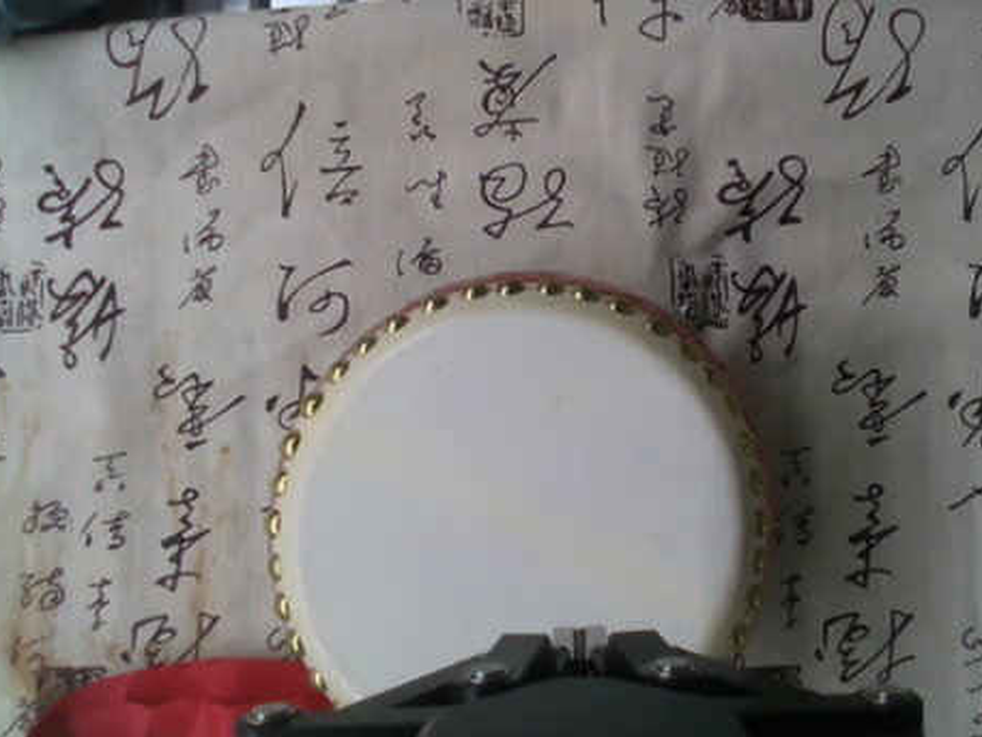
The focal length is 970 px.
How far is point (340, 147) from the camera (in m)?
0.427
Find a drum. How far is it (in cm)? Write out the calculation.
Pixel: (521, 480)
Edge pixels: (273, 504), (760, 453)
Size in pixels = √((760 − 273)² + (504 − 453)²) = 490 px
Physical size ≈ 15.8 cm
Distance = focal length × physical size ÷ size in pixels = 970 × 15.8 ÷ 490 = 31.3 cm
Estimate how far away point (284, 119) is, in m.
0.424
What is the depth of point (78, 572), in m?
0.419
